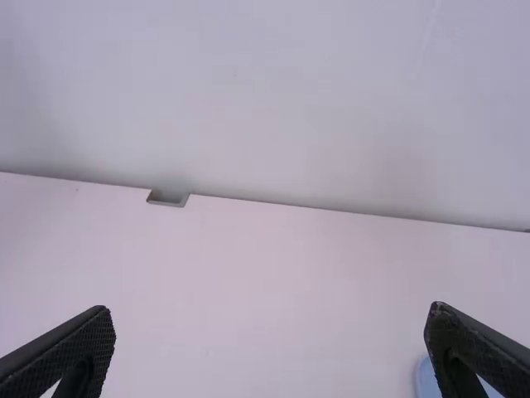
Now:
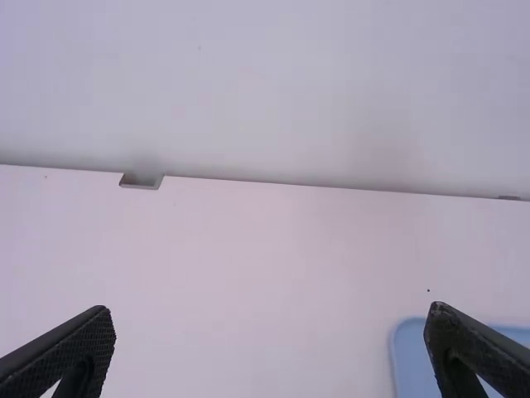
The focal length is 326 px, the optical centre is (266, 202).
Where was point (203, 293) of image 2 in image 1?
[225, 314]
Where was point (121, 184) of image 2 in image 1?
[148, 200]
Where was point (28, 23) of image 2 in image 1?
[78, 48]
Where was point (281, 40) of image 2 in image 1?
[315, 71]
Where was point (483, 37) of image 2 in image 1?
[514, 77]
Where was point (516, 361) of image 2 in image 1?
on the gripper
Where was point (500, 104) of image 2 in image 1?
out of view
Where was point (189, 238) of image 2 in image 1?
[212, 257]
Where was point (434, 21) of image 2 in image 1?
[466, 60]
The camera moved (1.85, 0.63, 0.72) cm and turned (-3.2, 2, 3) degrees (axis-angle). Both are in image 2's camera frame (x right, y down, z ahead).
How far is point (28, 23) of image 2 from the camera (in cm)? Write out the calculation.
Match in image 1: (78, 48)
Lens distortion: small
With the camera's turn undone = (78, 48) rotated by (3.2, -2, -3) degrees = (48, 32)
Shift in x = 48 − 28 = 20 px
Pixels from centre = 48 − 266 = -218 px
Depth = (focal length × move right − pixels from centre × move ahead) ÷ shift = (326 × 1.85 − (-218) × 0.72) ÷ 20 = (603.1 − (-156.96)) ÷ 20 = 760.06 ÷ 20 = 38.0 cm
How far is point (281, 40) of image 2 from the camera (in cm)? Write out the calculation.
Match in image 1: (315, 71)
Lens distortion: small
With the camera's turn undone = (315, 71) rotated by (3.2, -2, -3) degrees = (297, 48)
Shift in x = 297 − 281 = 16 px
Pixels from centre = 297 − 266 = 31 px
Depth = (focal length × move right − pixels from centre × move ahead) ÷ shift = (326 × 1.85 − 31 × 0.72) ÷ 16 = (603.1 − 22.32) ÷ 16 = 580.78 ÷ 16 = 36.3 cm
